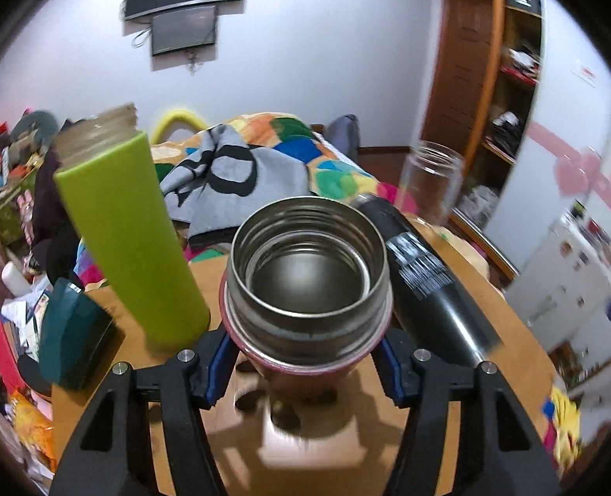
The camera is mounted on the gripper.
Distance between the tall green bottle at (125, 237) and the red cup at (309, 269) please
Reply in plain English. The actual distance between the tall green bottle at (125, 237) and the red cup at (309, 269) is close to 101 mm.
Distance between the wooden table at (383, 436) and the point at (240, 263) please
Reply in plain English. The actual distance between the wooden table at (383, 436) and the point at (240, 263) is close to 155 mm.
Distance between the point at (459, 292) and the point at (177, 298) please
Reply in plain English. The actual distance between the point at (459, 292) and the point at (177, 298) is close to 205 mm.
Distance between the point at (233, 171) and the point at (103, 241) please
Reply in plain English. The actual distance between the point at (233, 171) and the point at (103, 241) is close to 370 mm.
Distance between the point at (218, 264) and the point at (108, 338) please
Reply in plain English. The actual distance between the point at (218, 264) and the point at (108, 338) is close to 149 mm.
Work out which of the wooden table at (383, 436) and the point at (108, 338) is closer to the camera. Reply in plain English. Measured from the camera, the closer of the wooden table at (383, 436) and the point at (108, 338) is the wooden table at (383, 436).
